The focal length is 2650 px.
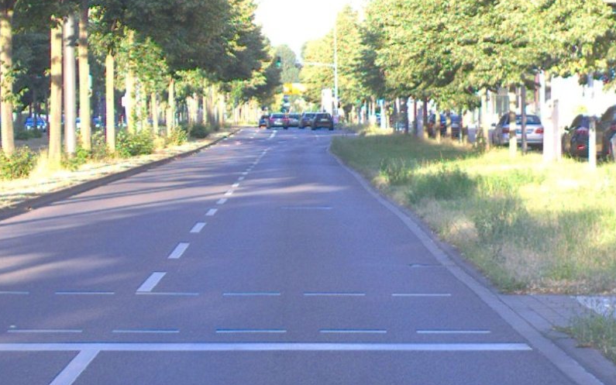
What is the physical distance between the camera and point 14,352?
1708cm

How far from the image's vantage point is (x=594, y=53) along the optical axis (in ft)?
180

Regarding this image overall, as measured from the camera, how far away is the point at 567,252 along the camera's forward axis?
26689 mm

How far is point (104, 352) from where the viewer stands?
17.1 m

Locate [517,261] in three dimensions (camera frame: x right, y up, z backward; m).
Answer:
(2.02, -0.66, -25.57)

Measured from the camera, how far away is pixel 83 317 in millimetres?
20199

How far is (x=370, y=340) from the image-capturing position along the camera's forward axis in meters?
18.1

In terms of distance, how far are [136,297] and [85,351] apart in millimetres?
5250

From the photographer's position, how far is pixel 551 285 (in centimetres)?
2274

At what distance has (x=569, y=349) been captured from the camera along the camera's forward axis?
1746cm

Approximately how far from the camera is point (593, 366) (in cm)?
1615

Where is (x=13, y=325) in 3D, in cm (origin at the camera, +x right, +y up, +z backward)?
(-214, -96, -1932)

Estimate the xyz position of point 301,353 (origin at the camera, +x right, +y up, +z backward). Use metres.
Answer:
(-0.04, -1.03, -17.06)
